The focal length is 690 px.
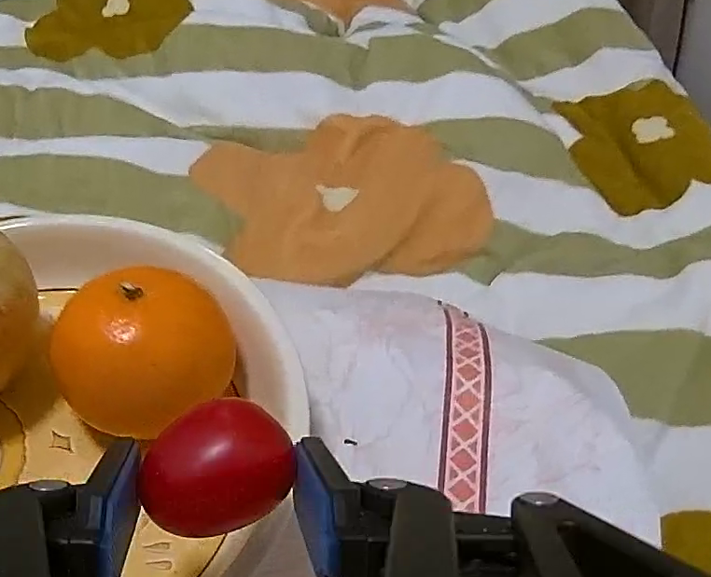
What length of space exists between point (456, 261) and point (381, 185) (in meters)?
0.10

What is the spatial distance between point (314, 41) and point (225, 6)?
127 millimetres

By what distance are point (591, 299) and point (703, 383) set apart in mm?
117

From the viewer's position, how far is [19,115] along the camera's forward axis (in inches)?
27.81

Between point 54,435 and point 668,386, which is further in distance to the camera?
point 668,386

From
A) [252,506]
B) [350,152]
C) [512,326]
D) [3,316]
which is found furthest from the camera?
[350,152]

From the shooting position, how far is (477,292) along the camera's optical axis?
567 mm

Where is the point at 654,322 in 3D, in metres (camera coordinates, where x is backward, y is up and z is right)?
(-0.508, -0.025, 0.235)

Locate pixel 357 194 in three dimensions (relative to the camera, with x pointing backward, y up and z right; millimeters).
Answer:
(-630, 85, 3)

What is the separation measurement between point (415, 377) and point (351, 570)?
0.17 m

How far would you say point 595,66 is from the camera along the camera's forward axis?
823mm

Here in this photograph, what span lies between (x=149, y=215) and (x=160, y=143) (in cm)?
10.9

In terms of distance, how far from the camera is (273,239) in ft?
1.94

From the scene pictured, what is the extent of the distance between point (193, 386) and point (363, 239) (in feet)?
1.28

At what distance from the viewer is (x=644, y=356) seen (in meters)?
0.49

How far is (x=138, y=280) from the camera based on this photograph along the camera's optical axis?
215mm

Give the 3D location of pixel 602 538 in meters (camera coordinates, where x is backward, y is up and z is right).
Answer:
(-0.087, -0.033, 0.035)

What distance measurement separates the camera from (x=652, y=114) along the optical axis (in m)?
0.74

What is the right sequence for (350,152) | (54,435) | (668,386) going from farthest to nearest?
(350,152)
(668,386)
(54,435)

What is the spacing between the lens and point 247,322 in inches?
9.40

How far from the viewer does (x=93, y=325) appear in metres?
0.21

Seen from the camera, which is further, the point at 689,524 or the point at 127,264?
the point at 689,524
